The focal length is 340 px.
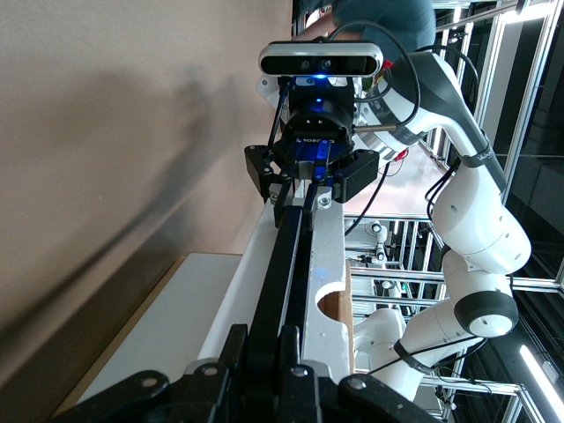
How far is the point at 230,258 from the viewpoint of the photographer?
43.0 centimetres

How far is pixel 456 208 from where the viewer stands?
19.96 inches

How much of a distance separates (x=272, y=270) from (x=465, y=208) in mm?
417

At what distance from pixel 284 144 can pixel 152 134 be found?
0.140 m

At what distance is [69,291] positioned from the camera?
24.8cm

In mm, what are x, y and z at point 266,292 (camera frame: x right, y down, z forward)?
(-9, 38, 171)

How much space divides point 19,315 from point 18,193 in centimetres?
7.5

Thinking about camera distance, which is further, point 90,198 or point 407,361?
point 407,361

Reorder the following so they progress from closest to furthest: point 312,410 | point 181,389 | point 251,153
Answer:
1. point 312,410
2. point 181,389
3. point 251,153

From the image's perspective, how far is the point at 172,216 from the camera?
1.348 feet

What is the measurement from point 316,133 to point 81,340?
0.866 feet

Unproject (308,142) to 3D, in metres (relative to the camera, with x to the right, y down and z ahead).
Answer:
(0.023, -0.069, 0.325)

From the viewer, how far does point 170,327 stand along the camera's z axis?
321 millimetres

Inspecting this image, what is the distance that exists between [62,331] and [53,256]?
0.057 meters

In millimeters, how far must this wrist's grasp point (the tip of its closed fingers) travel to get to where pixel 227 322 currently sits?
30

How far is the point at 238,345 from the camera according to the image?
141mm

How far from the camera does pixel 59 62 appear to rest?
0.229 metres

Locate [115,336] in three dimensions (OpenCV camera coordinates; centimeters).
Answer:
(-15.5, 11.1, 31.2)

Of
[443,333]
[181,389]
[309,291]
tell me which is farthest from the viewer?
[443,333]

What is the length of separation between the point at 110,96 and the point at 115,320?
19.6 centimetres

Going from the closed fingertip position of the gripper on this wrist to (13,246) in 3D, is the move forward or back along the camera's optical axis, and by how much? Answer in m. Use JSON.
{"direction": "forward", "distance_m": 0.036}

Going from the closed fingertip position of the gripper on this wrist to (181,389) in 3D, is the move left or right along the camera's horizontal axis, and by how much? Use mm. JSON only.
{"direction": "left", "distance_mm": 24}

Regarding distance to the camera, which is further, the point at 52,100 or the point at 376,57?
the point at 376,57

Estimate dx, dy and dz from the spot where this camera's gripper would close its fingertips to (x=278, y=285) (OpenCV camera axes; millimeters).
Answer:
(7, -26, 11)

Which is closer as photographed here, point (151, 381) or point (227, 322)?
point (151, 381)

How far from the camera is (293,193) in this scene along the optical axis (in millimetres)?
295

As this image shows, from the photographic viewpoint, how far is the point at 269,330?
0.149m
